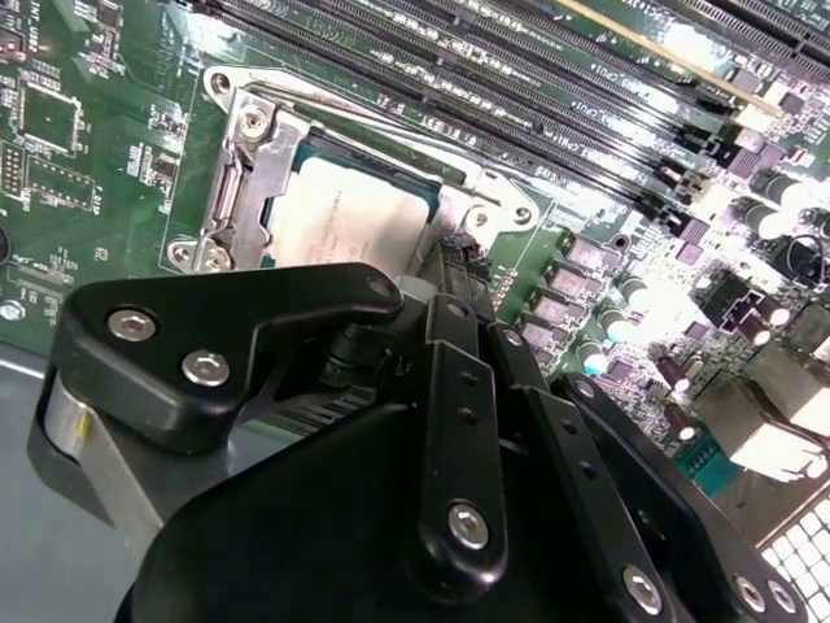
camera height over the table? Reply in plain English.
The camera is at 15 centimeters.
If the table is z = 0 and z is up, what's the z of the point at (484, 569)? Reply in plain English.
Its height is 11 centimeters.
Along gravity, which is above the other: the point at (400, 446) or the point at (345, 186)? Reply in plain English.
The point at (400, 446) is higher.
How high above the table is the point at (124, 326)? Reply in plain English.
It's 9 centimeters up.
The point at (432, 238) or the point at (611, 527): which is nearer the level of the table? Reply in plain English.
The point at (432, 238) is lower.
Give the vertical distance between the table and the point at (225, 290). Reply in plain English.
It's 7 centimeters up.
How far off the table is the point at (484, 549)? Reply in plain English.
Its height is 11 centimeters.
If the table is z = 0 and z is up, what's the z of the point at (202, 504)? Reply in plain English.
It's 11 centimeters up.
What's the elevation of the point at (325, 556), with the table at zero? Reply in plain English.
Its height is 11 centimeters.
